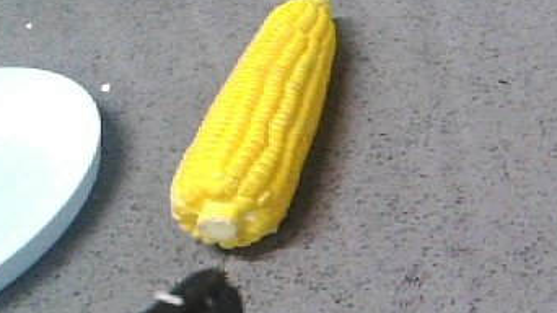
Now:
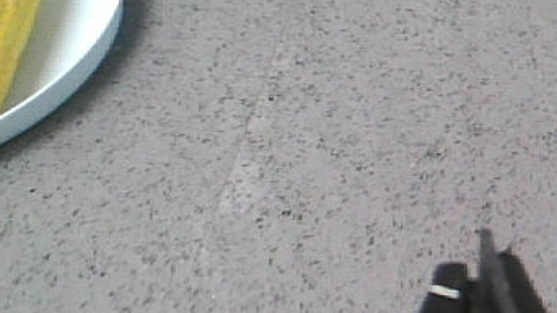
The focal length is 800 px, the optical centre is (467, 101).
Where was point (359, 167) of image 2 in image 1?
[338, 299]
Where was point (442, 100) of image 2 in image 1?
[418, 222]
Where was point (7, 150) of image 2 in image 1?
out of view
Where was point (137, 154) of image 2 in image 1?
[115, 304]
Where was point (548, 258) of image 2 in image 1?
out of view
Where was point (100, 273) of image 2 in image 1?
out of view
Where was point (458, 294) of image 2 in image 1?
on the gripper
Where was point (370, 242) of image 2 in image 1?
out of view
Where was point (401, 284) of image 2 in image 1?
out of view
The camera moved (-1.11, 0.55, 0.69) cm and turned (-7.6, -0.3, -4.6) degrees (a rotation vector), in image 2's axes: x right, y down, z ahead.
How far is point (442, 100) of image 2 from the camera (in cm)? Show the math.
In image 1: (418, 222)
Lens distortion: small
Corrected for the turn = (418, 222) rotated by (7.6, 0.3, 4.6) degrees = (418, 111)
Shift in x = 418 - 442 = -24 px
Pixels from centre = 418 - 467 = -49 px
Depth = (focal length × move right - pixels from centre × move ahead) / shift = (800 × (-1.11) - (-49) × 0.69) / (-24) = (-888 - (-33.81)) / (-24) = -854.19 / (-24) = 35.6 cm
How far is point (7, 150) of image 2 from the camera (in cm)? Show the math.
In image 1: out of view, so can't triangulate
Depth by eye ≈ 35.0 cm
